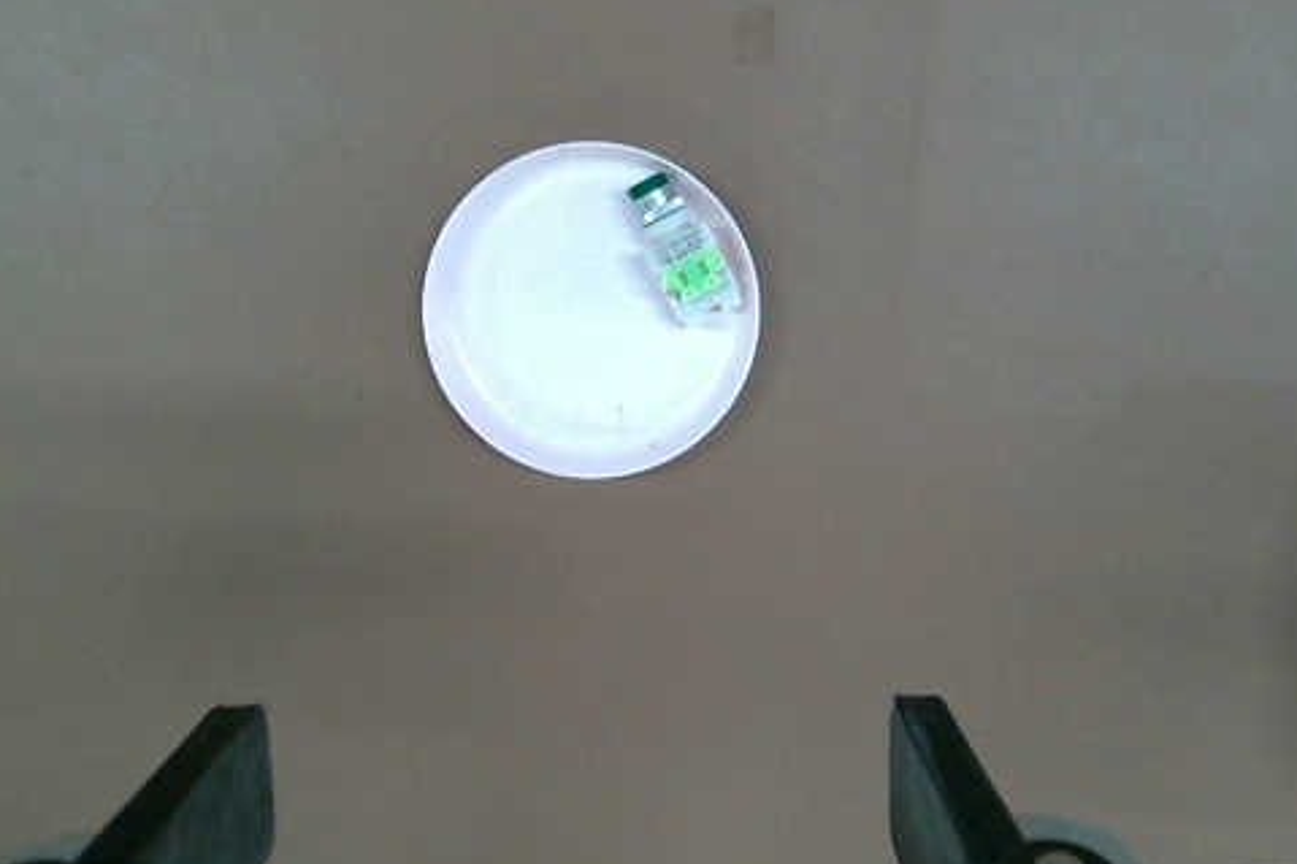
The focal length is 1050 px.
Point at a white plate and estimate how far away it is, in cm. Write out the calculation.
Pixel: (569, 366)
Edges: (472, 190), (711, 430)
Apparent span = sqrt((711 - 472)^2 + (430 - 190)^2) = 339 px
Actual span ≈ 18.6 cm
Depth = focal length * actual span / apparent span = 1050 * 18.6 / 339 = 57.6 cm
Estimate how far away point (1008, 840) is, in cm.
11.4
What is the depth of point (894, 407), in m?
0.591
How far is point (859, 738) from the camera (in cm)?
60.7
